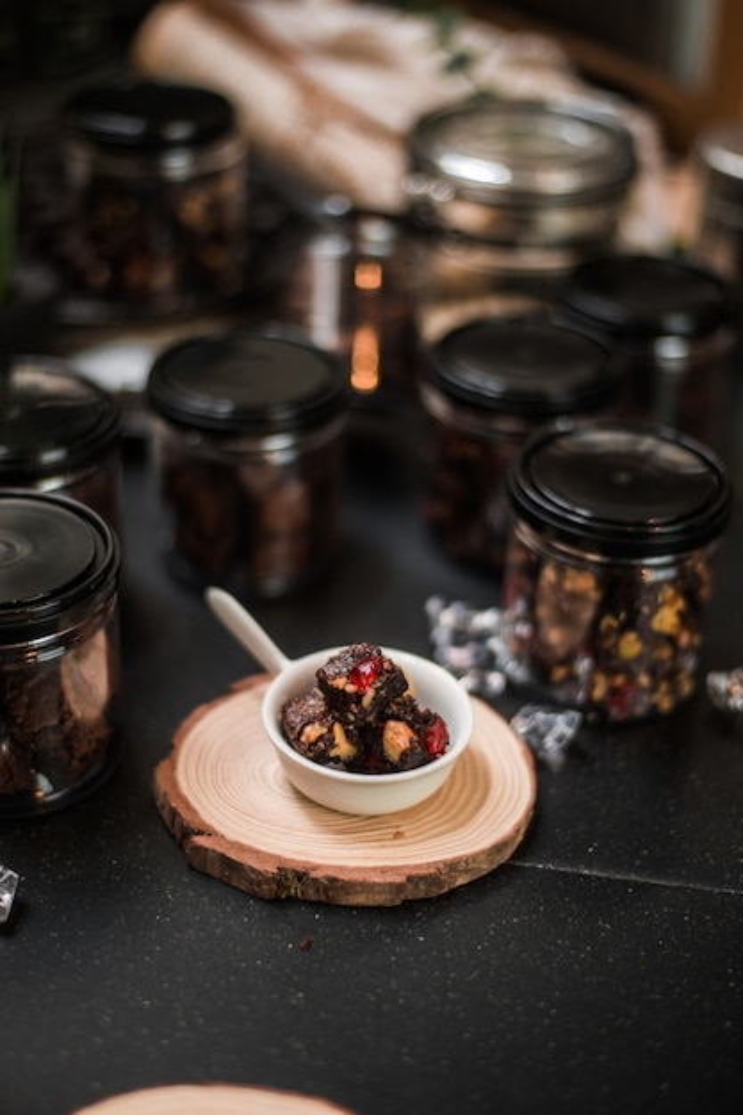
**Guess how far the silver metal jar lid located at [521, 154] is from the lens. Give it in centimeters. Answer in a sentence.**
From the viewpoint of this photo, the silver metal jar lid located at [521, 154] is 122.3 centimeters away.

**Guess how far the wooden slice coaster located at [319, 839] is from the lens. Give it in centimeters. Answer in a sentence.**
From the viewpoint of this photo, the wooden slice coaster located at [319, 839] is 92.1 centimeters away.

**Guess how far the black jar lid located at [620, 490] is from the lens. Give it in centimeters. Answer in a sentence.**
From the viewpoint of this photo, the black jar lid located at [620, 490] is 99.0 centimeters away.

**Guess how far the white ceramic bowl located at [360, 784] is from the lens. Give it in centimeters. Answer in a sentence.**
From the viewpoint of this photo, the white ceramic bowl located at [360, 784] is 91.2 centimeters away.

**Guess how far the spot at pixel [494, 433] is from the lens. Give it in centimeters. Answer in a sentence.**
From the viewpoint of this photo, the spot at pixel [494, 433] is 106.8 centimeters away.

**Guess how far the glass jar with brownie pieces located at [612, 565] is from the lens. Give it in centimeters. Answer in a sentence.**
From the viewpoint of this photo, the glass jar with brownie pieces located at [612, 565] is 96.4 centimeters away.

